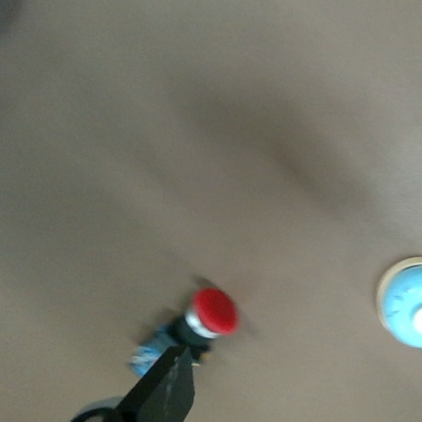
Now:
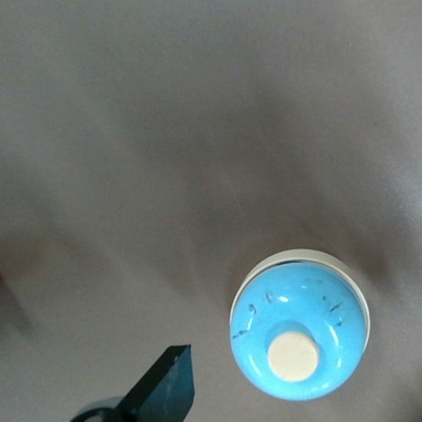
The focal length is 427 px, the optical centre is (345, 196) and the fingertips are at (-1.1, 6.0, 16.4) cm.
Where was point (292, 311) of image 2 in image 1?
out of view
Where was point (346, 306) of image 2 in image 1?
out of view
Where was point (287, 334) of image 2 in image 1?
out of view
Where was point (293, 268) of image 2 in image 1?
[417, 270]
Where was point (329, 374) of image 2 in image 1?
out of view
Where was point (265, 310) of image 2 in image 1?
[407, 297]
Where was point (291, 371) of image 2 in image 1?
out of view
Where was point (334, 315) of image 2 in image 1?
out of view
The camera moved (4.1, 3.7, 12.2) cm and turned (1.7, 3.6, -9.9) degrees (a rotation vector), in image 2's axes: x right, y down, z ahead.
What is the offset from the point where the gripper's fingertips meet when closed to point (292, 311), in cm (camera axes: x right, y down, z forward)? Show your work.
Match in image 1: out of view, so can't triangulate
Depth by eye ≈ 16.2 cm
Right of the camera = (x - centre x) · depth / focal length = (292 - 345) · 16.2 / 427 = -2.0 cm
Down from the camera = (y - centre y) · depth / focal length = (311 - 196) · 16.2 / 427 = 4.4 cm
Offset = (right, down, depth) - fingertips = (-2.0, 4.4, 16.2) - (-1.1, 6.0, 16.4) = (-0.9, -1.6, -0.2) cm
Between the fingers? maybe
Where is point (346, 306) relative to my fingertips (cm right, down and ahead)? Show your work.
Match in image 1: out of view, so can't triangulate
Depth by eye ≈ 16.9 cm
Right of the camera = (x - centre x) · depth / focal length = (346 - 345) · 16.9 / 427 = 0.0 cm
Down from the camera = (y - centre y) · depth / focal length = (306 - 196) · 16.9 / 427 = 4.4 cm
Offset = (right, down, depth) - fingertips = (0.0, 4.4, 16.9) - (-1.1, 6.0, 16.4) = (1.1, -1.6, 0.5) cm
Between the fingers? maybe
